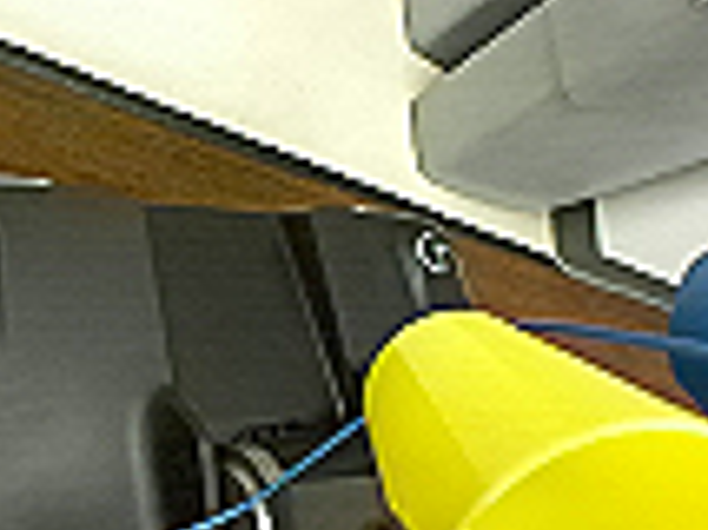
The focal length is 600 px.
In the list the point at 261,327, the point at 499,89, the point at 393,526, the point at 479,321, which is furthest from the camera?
the point at 499,89

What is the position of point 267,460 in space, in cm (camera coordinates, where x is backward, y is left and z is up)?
(-40.6, 6.0, -13.5)

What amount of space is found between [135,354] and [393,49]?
0.865m

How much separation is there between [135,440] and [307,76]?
29.41 inches

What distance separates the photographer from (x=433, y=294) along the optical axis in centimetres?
74.2

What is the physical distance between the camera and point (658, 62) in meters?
0.895

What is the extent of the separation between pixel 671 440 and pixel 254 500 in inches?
10.91

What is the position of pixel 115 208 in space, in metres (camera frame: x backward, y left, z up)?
(-0.507, 0.207, 0.049)

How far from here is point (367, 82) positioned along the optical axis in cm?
109.5

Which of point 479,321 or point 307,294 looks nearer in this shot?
point 479,321

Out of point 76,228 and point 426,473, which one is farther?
point 76,228

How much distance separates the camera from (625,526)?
0.179 m

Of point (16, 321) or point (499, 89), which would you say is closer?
point (16, 321)

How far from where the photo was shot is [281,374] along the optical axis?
0.593m

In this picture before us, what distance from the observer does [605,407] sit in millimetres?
157

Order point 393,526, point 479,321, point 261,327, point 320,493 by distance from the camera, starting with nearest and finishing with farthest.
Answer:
point 393,526 < point 479,321 < point 320,493 < point 261,327

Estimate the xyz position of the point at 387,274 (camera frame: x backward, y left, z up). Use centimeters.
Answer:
(-70.5, -3.7, -1.2)

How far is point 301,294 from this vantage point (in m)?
0.652

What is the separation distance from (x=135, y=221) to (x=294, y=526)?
290 mm

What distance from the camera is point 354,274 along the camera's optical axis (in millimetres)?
672

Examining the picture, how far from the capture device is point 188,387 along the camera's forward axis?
20.45 inches

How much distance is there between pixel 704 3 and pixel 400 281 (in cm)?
56.9

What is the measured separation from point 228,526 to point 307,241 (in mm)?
335
